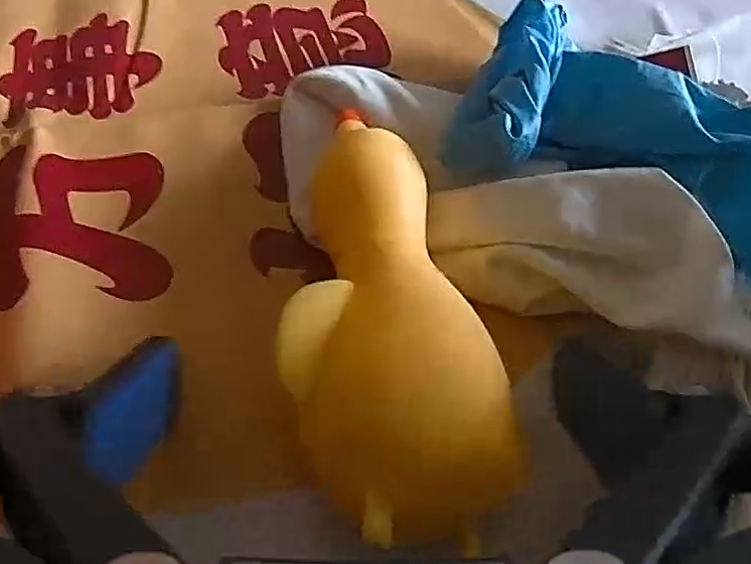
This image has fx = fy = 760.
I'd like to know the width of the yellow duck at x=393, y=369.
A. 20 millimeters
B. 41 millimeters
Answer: B
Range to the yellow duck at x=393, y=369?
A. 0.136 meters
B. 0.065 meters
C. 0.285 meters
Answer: A
